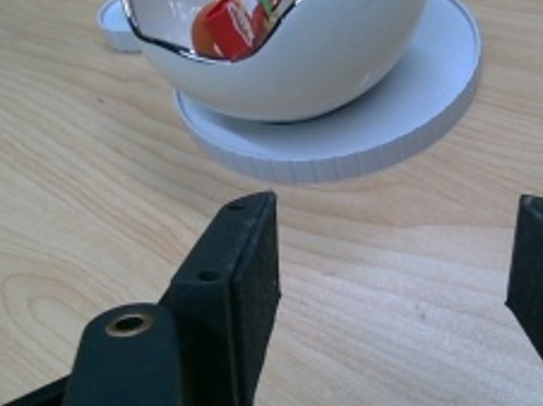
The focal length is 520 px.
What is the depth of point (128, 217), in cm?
25.1
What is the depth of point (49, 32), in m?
0.372
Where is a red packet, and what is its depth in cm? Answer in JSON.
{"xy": [234, 18], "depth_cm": 23.1}
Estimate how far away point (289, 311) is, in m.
0.208
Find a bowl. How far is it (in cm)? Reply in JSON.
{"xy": [332, 46], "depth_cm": 19.5}
